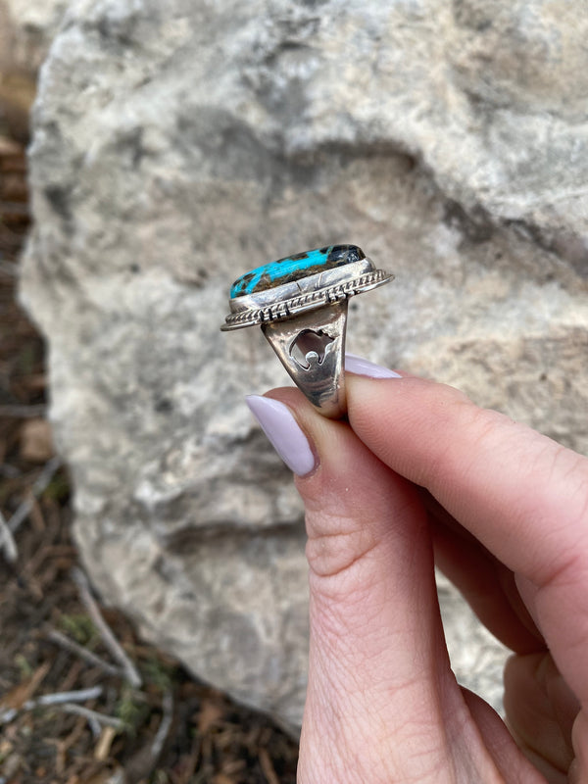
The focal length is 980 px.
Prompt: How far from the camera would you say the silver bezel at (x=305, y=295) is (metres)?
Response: Approx. 0.148 metres.

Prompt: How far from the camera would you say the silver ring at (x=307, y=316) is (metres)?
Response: Approx. 0.153 metres.

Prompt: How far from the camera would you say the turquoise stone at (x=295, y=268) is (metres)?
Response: Approx. 0.152 metres.

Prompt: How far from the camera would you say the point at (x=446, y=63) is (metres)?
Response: Approx. 0.180 metres.

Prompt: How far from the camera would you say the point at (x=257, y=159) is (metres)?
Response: Approx. 0.195 metres.

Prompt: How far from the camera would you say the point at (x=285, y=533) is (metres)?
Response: Approx. 0.206 metres.

